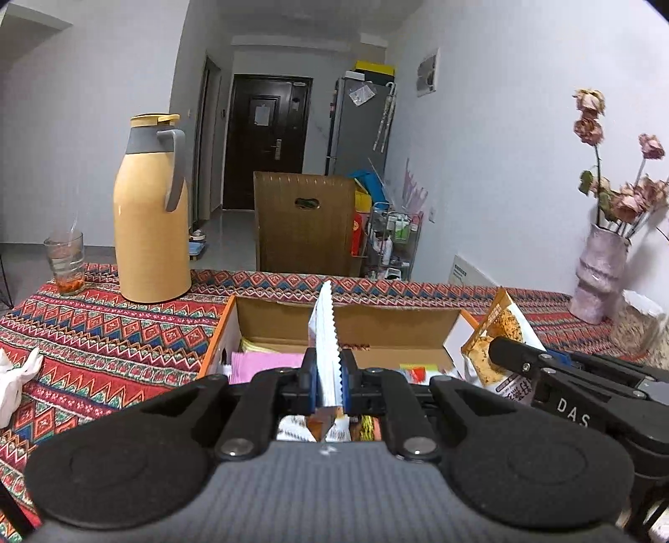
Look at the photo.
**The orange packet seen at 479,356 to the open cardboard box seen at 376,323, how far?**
About 6.3 inches.

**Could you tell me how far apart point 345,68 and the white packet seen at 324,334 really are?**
About 189.6 inches.

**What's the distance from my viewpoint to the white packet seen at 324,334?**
About 5.6 inches.

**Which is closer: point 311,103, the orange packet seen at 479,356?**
The orange packet seen at 479,356.

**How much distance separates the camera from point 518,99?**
About 38.9 inches.

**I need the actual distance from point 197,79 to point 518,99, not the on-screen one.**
About 113.9 inches.

